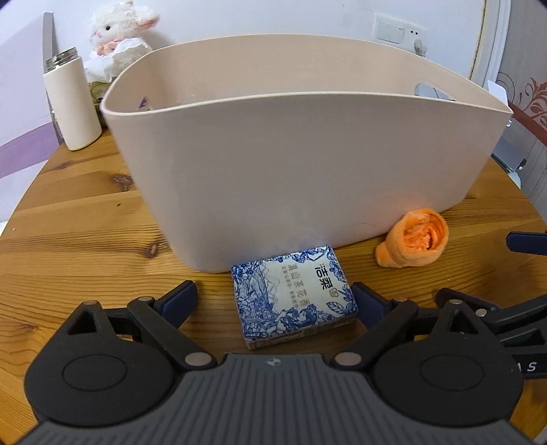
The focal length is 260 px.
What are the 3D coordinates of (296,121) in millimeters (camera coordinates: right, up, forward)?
(8, 35, 83)

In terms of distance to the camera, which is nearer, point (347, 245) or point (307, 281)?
point (307, 281)

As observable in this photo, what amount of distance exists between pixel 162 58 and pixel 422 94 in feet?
0.94

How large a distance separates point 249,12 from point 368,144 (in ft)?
1.78

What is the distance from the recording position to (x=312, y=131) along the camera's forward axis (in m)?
0.09

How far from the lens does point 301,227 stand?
135mm

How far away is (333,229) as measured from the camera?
0.14 meters

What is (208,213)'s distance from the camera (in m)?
0.11

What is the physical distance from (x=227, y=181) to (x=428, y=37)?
0.77 meters

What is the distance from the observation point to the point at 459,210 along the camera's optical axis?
0.22 meters

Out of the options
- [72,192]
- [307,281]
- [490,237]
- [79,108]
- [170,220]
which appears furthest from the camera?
[79,108]

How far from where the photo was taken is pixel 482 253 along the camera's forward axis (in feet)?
0.58

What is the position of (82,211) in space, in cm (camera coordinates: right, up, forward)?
(-19.7, 1.1, 20.7)

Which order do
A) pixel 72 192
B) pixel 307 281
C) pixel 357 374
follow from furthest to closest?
pixel 72 192
pixel 307 281
pixel 357 374

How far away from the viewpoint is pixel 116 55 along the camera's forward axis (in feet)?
1.04

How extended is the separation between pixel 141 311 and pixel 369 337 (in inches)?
3.23

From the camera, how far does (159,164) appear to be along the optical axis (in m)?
0.09

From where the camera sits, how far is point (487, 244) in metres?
0.19

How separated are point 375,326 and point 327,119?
0.07 meters

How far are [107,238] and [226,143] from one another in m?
0.17

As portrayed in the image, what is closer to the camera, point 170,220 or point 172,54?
point 170,220

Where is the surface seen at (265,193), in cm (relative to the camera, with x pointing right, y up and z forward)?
(-0.4, 1.2, 10.7)
